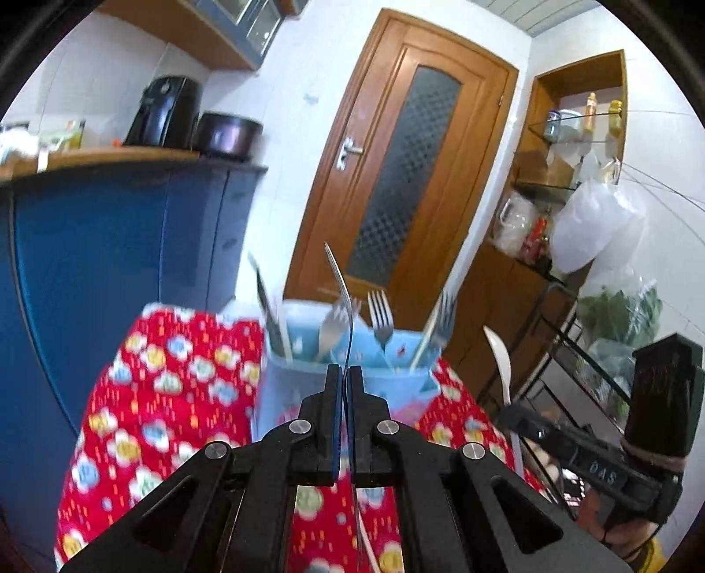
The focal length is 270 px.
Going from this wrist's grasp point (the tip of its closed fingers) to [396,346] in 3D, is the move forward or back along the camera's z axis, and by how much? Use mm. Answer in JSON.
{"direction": "forward", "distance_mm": 169}

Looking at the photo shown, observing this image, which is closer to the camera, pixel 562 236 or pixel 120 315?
pixel 120 315

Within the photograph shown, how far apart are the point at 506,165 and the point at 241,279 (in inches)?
64.26

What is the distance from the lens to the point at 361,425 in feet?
0.260

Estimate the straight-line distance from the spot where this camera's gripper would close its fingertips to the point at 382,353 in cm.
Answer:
16.5

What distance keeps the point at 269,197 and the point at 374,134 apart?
62.9 centimetres

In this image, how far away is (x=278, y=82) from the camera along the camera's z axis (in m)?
1.037

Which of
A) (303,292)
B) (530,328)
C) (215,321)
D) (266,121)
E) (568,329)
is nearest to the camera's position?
(215,321)

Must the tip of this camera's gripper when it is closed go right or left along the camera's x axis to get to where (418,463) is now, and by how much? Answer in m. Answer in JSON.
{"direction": "right", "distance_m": 0.019}

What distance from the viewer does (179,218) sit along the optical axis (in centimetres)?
67.4

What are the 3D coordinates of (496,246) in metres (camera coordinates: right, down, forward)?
(0.710, -0.266, 1.139)

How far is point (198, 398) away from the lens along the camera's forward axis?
27.7 cm

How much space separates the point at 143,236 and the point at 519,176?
5.072ft

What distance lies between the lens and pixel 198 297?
3.305ft

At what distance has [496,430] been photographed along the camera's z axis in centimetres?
36.6

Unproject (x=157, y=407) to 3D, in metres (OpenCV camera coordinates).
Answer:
(-0.215, 0.119, 0.237)

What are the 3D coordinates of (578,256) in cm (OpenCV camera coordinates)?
(64.2, -12.6, 54.3)

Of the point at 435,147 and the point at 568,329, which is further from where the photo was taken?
the point at 435,147

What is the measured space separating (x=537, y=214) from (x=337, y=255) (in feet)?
3.439

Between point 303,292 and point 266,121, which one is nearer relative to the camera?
point 266,121

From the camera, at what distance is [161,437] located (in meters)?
0.208

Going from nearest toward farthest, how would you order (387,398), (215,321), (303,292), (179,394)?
(387,398), (179,394), (215,321), (303,292)

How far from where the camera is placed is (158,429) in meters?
0.216

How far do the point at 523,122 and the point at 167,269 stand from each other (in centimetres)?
174.6

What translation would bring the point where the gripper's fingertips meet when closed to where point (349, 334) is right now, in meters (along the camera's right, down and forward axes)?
(0.002, -0.003, 0.135)

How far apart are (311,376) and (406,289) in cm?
138.3

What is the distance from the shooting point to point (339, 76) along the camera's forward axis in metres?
1.033
